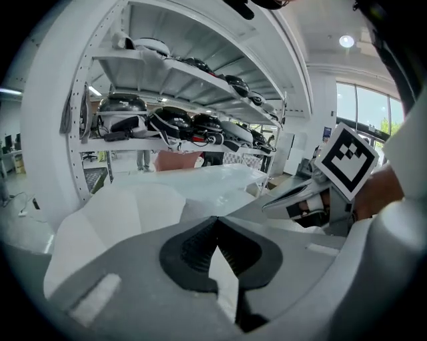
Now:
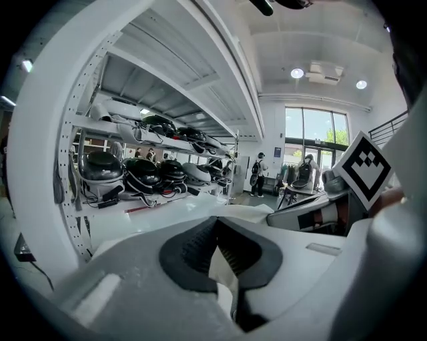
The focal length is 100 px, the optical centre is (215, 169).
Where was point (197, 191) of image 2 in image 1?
[236, 146]
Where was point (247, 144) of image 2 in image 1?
[293, 120]
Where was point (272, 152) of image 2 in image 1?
[321, 133]
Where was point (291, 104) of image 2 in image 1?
[342, 78]
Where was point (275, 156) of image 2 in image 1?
[324, 137]
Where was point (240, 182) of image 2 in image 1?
[281, 162]
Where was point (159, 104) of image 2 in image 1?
[194, 55]
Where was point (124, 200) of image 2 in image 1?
[141, 138]
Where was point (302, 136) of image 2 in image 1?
[355, 119]
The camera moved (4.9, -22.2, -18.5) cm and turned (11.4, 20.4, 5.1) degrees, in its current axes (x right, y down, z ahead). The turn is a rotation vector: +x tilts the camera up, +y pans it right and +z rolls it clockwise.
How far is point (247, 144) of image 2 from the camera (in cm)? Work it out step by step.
Match in image 1: (293, 120)
Lens distortion: too large to triangulate
Estimated depth ~ 442.0 cm
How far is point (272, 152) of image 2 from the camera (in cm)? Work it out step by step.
Match in image 1: (321, 133)
Lens distortion: too large to triangulate
Estimated depth ~ 396.7 cm
